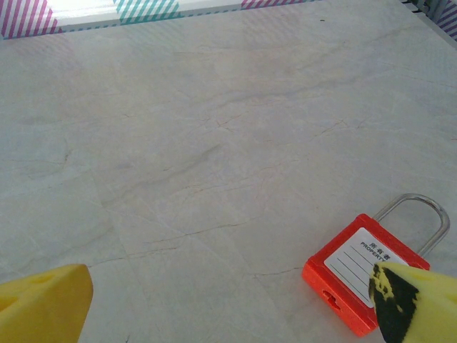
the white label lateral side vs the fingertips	Right
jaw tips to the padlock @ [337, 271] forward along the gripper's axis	3.0 cm
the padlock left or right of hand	Right
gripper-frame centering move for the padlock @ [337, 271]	5.1 cm to the right, 2.8 cm down
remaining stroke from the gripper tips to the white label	3.3 cm
